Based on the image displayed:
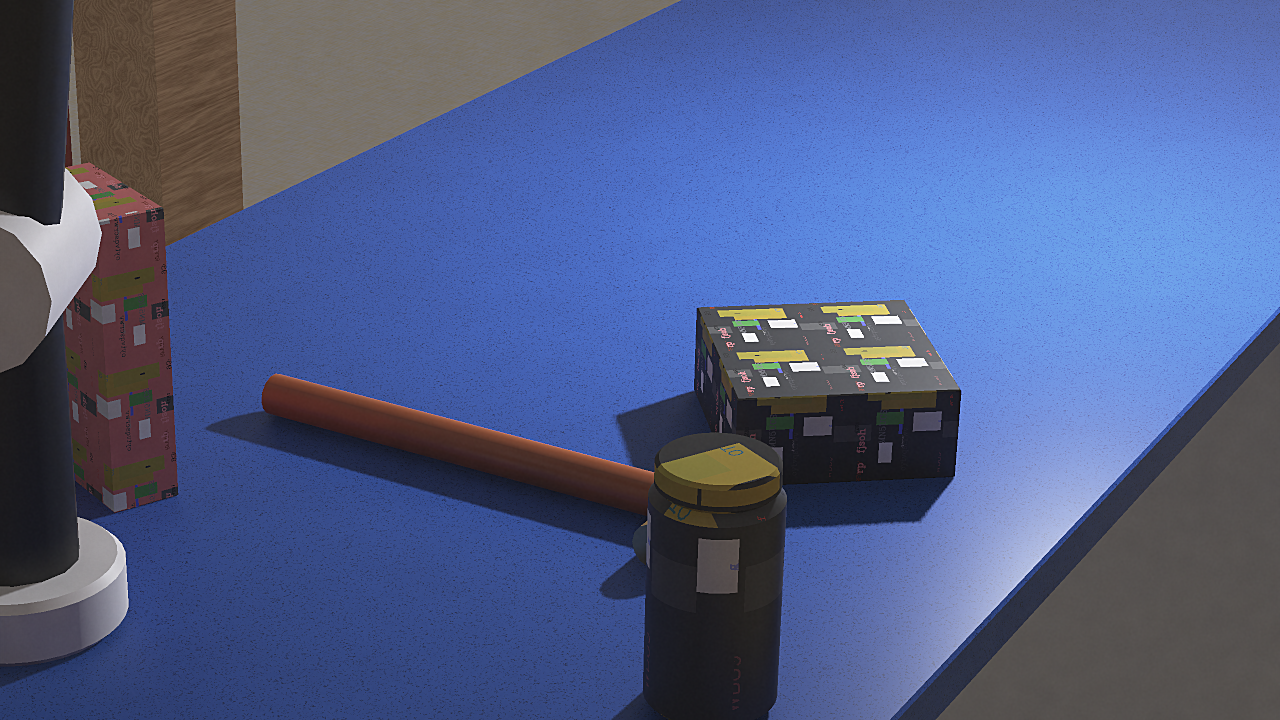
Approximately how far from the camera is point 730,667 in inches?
50.34

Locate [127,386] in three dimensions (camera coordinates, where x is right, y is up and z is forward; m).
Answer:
(-0.282, -0.015, 1.471)

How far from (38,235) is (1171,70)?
128.3 centimetres

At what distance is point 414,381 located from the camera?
65.67 inches

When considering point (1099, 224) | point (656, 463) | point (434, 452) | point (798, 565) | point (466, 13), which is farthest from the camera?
point (466, 13)

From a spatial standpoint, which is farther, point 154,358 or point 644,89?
point 644,89

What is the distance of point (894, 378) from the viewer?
155.1 cm

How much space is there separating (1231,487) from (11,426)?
5.682ft

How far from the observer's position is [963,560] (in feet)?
4.81

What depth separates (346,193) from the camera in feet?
6.47

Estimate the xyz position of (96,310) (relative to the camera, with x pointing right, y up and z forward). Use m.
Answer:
(-0.294, 0.027, 1.450)

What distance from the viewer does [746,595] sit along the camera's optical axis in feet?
4.15

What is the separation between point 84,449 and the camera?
1508 mm

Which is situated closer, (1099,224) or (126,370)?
(126,370)

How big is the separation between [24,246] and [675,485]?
32.4 centimetres

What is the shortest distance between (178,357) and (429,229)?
0.901ft

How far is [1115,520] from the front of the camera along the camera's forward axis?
1573mm
